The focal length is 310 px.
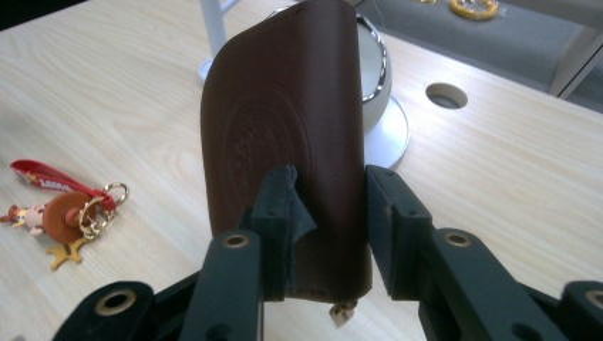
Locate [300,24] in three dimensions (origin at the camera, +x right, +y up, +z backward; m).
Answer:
(0.000, 0.045, -0.096)

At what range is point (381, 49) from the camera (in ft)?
0.782

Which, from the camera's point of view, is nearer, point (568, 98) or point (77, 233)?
point (77, 233)

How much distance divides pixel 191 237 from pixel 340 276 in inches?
7.45

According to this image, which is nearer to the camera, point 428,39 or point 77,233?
point 77,233

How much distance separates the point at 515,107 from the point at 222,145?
0.377 meters

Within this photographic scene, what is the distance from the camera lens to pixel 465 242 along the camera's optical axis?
70mm

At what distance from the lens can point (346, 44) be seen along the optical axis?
9.5 centimetres

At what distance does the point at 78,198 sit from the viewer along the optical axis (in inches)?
9.40

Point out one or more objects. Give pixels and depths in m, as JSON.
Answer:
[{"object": "brown pouch", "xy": [287, 112], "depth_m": 0.100}]

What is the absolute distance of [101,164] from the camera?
293 mm

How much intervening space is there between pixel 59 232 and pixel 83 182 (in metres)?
0.065

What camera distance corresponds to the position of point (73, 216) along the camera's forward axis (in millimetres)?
232

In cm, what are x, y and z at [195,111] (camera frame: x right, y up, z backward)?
(-11.7, 6.5, -34.2)

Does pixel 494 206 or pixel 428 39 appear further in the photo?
pixel 428 39

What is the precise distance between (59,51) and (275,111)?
1.466ft

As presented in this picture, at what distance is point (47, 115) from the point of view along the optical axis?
0.330m

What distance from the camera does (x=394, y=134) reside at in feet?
1.037
